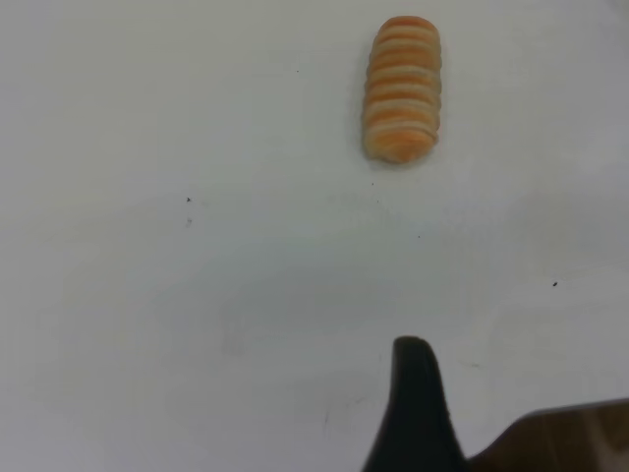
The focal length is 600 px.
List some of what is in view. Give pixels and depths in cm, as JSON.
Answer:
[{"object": "bread", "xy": [401, 88], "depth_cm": 50.4}]

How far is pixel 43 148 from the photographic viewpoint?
1.755 ft

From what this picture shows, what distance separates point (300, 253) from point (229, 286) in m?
0.06

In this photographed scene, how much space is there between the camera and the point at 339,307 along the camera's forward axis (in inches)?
18.08

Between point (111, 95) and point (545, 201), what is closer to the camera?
point (545, 201)

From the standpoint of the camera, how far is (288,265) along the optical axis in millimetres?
477

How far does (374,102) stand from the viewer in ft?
1.67

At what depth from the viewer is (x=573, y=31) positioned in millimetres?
582

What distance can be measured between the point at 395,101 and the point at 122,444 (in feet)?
1.09

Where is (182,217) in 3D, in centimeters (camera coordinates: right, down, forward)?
(-11.5, -2.1, 50.0)

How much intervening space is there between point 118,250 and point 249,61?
0.22 metres

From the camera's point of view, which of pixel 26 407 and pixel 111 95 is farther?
pixel 111 95

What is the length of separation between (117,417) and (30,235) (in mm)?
174

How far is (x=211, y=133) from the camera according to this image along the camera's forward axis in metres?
0.54

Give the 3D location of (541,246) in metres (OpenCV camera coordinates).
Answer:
(0.174, 0.002, 0.478)

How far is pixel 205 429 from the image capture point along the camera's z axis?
42.0cm

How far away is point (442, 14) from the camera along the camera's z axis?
0.60 m
